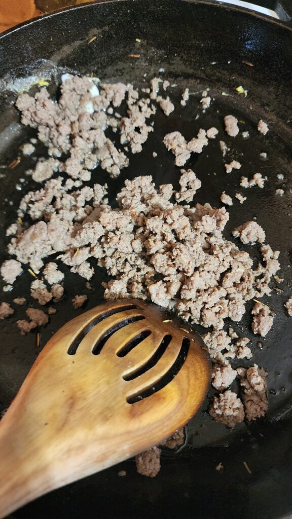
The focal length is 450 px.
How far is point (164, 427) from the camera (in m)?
0.178
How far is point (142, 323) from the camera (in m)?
0.196
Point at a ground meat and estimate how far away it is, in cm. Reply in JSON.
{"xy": [253, 391], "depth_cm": 21.1}
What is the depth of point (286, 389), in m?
0.217
